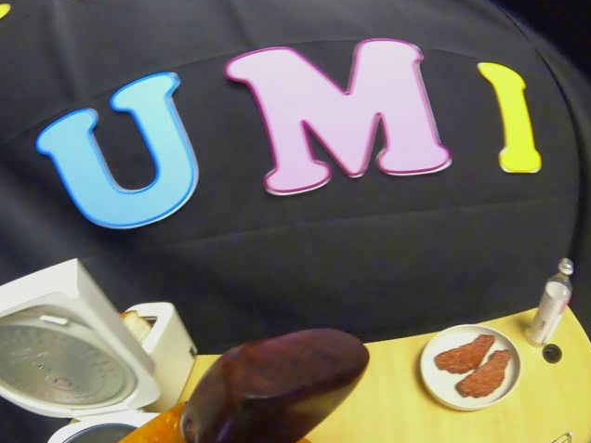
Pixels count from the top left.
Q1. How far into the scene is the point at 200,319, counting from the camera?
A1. About 61.7 cm

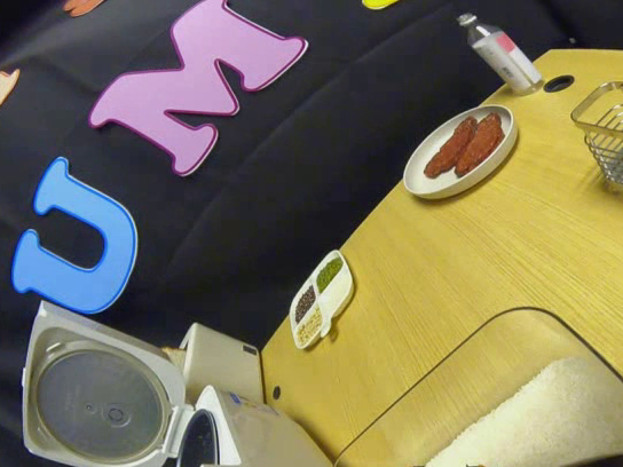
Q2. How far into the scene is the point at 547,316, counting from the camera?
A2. About 24.9 cm

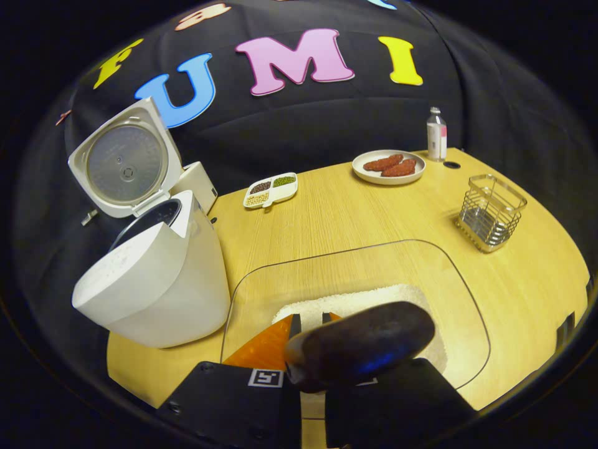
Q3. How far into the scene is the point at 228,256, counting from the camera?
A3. About 39.3 cm

